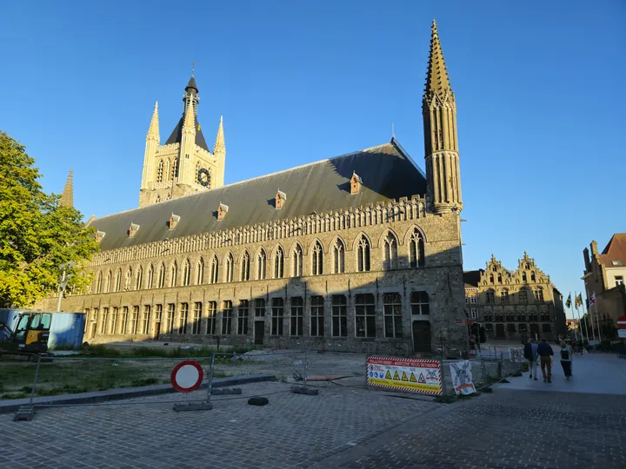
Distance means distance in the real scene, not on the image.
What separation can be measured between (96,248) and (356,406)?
28.6m

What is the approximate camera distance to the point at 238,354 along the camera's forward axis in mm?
21078

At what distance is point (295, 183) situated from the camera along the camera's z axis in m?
40.4

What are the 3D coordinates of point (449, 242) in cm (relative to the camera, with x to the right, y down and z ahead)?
(977, 59, 2780)

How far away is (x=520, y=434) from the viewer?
7.26m

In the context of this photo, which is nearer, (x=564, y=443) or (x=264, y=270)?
(x=564, y=443)

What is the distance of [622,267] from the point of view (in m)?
54.9

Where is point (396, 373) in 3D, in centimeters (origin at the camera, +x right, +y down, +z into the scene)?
(264, 440, 1220)

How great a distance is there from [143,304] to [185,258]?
812cm

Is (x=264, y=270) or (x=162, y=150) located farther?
(x=162, y=150)

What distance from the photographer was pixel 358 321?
3036 cm

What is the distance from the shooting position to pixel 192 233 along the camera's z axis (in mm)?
43625

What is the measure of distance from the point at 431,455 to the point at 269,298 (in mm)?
29517

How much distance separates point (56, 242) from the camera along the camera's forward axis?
24.9 m

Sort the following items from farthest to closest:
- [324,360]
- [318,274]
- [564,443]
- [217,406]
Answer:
[318,274] → [324,360] → [217,406] → [564,443]

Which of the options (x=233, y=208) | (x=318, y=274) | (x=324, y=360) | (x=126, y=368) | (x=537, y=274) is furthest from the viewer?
(x=537, y=274)

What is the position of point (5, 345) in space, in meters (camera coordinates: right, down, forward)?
(-15.28, 5.51, 19.25)

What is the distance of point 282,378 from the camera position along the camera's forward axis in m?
14.7

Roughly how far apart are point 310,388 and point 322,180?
92.4ft

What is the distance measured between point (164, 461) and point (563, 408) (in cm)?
938

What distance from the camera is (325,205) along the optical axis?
35.1m

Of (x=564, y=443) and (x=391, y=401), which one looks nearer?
(x=564, y=443)

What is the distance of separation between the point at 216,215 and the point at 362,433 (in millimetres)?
39088
